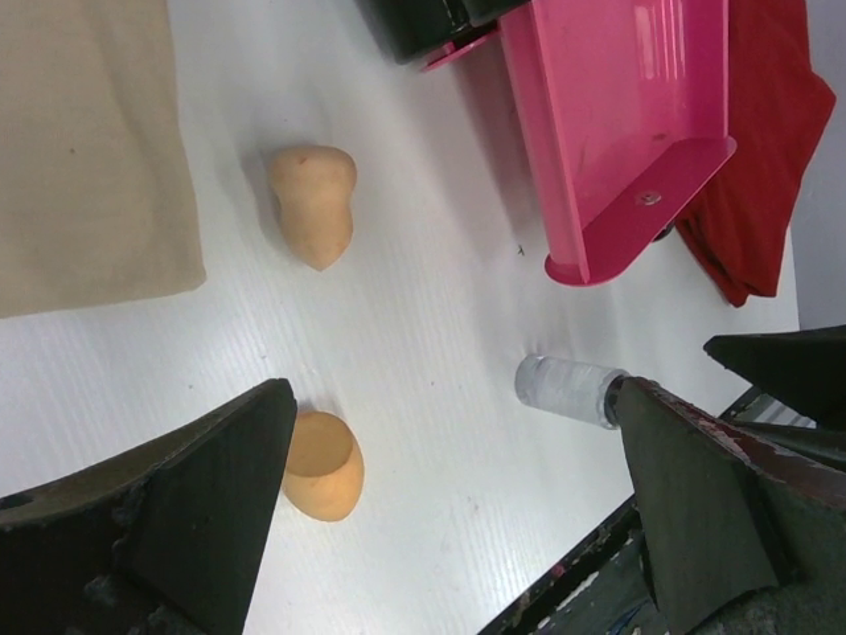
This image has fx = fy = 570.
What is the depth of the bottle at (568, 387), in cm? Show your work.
Real size ≈ 3.3 cm
Opposite edges: (563, 416), (574, 361)
Size in pixels = √((574 - 563)² + (416 - 361)²) = 56 px
Depth = focal length × real size / size in pixels = 570 × 3.3 / 56 = 33.6 cm
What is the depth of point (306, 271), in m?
0.280
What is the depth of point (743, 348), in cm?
32.5
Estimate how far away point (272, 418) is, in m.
0.132
